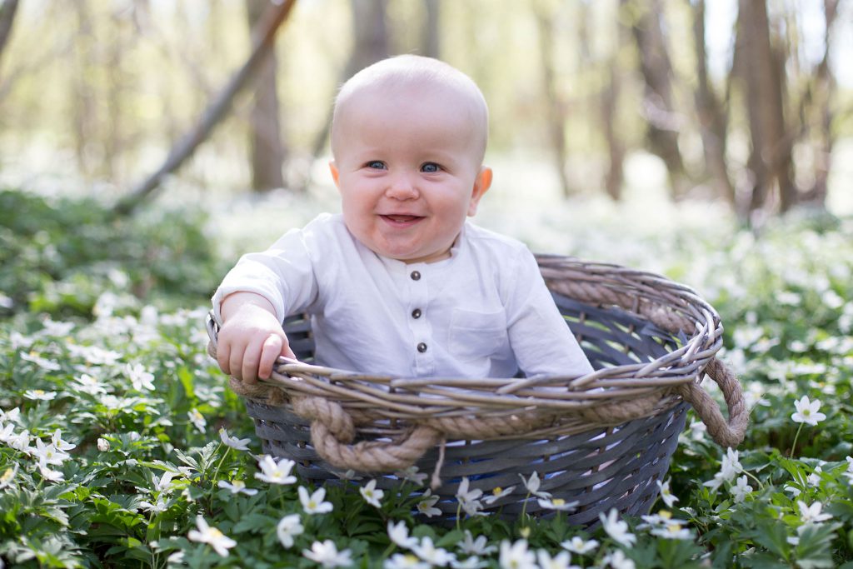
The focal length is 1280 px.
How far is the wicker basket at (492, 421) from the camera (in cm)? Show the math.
Opposite edges: (258, 439), (722, 323)
Actual size ≈ 32.9 cm
Size in pixels = √((722 - 258)² + (439 - 323)²) = 478 px
Distance = focal length × actual size / size in pixels = 1280 × 32.9 / 478 = 88.1 cm
